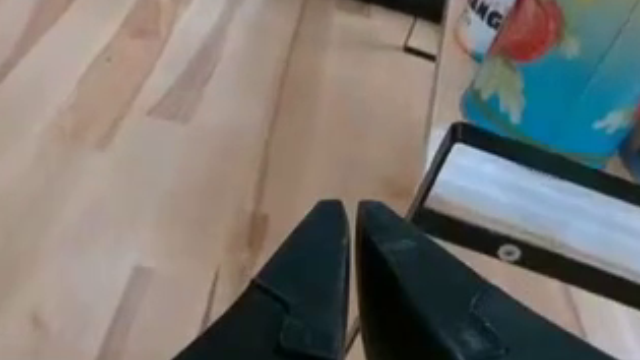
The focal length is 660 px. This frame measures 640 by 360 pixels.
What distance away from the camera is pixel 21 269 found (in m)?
0.337

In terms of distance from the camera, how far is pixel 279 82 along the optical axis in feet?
1.743

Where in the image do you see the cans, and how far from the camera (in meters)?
(630, 27), 0.222 meters

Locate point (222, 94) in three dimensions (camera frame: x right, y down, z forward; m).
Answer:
(-0.074, -0.065, 0.497)

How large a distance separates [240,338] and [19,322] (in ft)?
0.947

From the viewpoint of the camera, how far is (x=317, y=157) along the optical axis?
18.58 inches

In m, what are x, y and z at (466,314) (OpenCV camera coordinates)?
(0.015, 0.014, 0.071)

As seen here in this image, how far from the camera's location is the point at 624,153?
0.285 meters

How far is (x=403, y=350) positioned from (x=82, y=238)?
1.038 feet

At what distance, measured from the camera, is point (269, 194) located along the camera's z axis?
0.431 m

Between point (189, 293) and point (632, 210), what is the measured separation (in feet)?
0.715

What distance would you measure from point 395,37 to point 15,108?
1.199ft

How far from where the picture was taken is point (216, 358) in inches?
2.43

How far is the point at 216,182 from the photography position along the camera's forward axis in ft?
1.393

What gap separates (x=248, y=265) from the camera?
38.2cm

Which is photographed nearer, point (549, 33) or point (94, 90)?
point (549, 33)

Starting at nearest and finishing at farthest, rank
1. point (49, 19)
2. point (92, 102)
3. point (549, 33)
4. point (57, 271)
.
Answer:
point (549, 33)
point (57, 271)
point (92, 102)
point (49, 19)

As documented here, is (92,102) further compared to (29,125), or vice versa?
(92,102)
